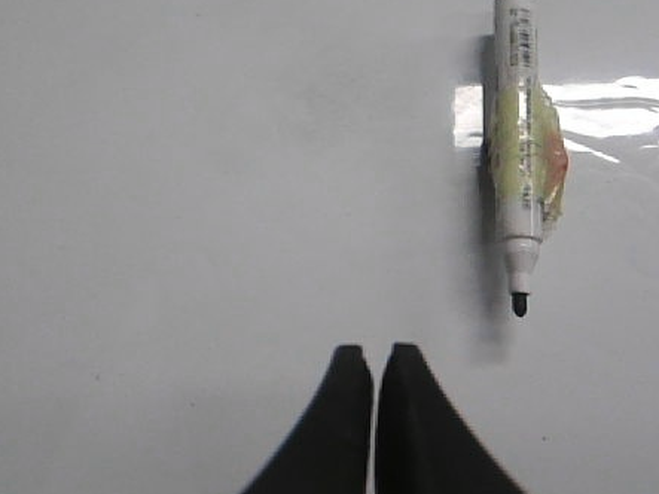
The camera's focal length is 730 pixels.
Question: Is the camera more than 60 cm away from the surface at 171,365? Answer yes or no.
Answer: No

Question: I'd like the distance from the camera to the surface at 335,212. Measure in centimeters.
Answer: Its depth is about 28.5 cm.

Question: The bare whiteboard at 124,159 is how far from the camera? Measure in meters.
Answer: Looks like 0.301 m.

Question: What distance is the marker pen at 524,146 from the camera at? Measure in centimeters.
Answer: I'd estimate 25.3 cm.

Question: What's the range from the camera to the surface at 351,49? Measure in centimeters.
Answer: 30.5 cm or so.

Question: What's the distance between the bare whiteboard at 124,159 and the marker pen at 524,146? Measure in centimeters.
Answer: Around 15.9 cm, point to point.

